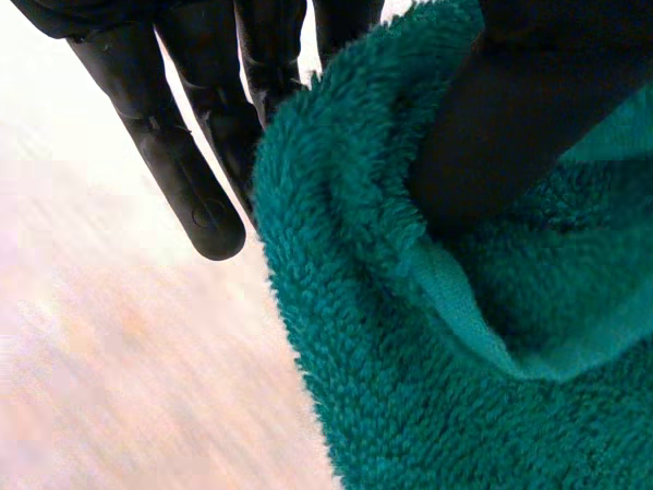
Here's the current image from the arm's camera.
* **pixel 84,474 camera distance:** 45cm.
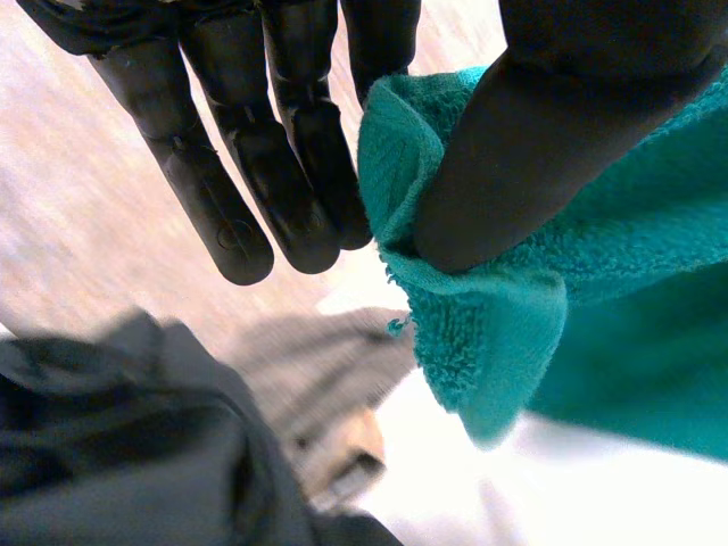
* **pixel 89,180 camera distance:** 57cm.
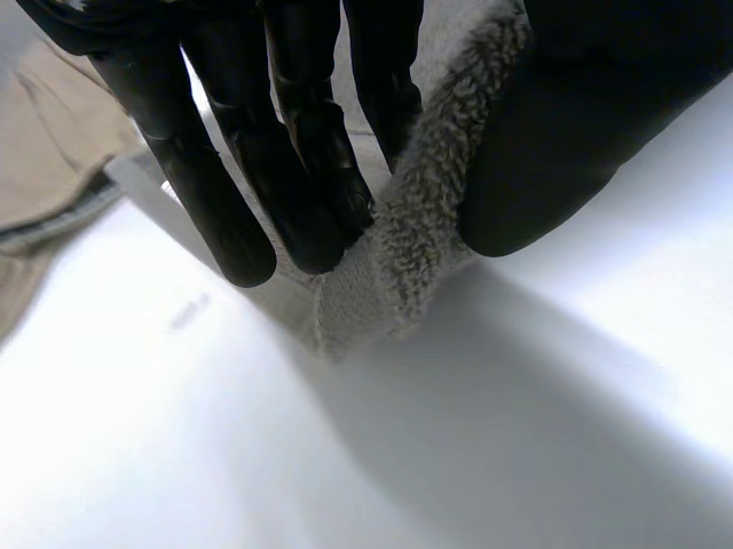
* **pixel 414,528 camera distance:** 20cm.
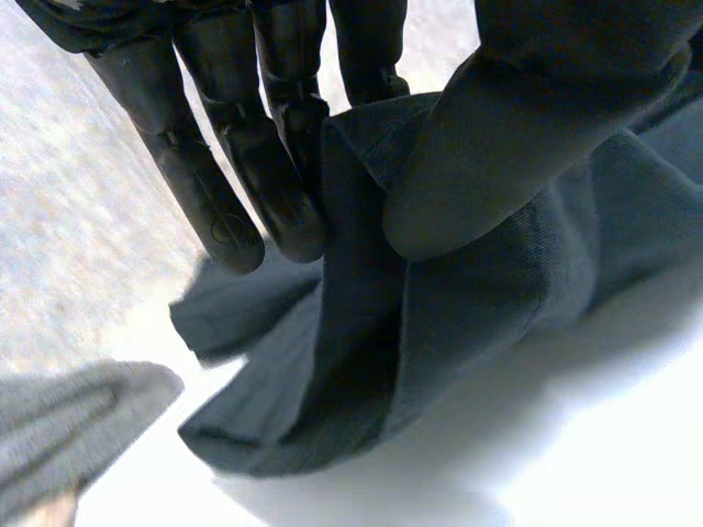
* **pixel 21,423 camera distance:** 31cm.
